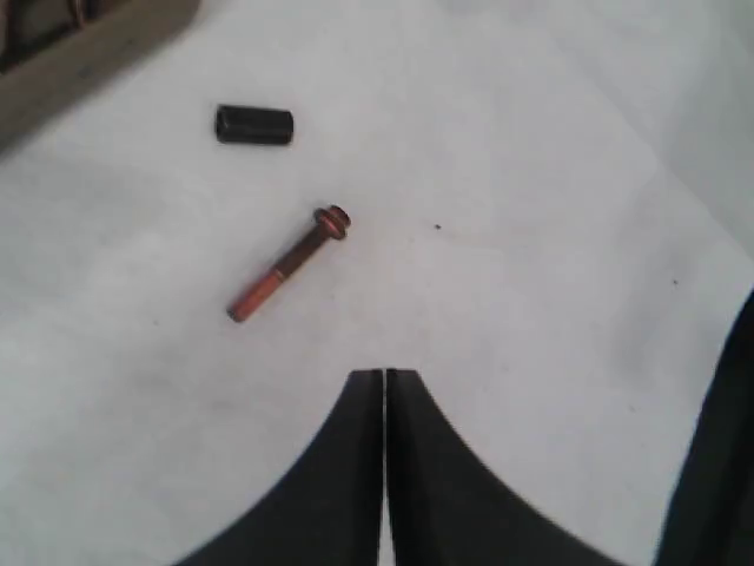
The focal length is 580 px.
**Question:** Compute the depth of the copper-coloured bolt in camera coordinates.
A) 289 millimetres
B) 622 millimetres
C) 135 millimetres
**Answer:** A) 289 millimetres

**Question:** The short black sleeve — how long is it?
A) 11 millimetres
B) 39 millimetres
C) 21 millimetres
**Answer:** B) 39 millimetres

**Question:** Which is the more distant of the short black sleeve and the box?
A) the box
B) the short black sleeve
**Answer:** B) the short black sleeve

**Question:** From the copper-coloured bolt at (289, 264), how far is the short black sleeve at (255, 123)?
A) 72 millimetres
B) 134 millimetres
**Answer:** A) 72 millimetres

